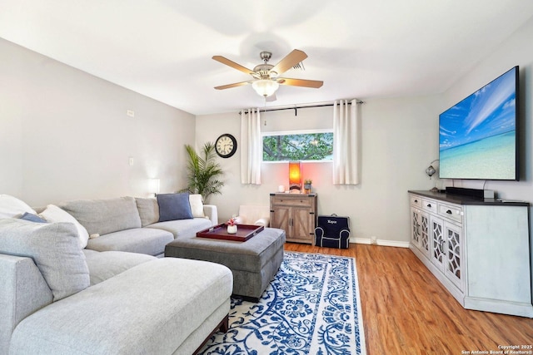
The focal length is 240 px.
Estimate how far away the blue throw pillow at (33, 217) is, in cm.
195.2
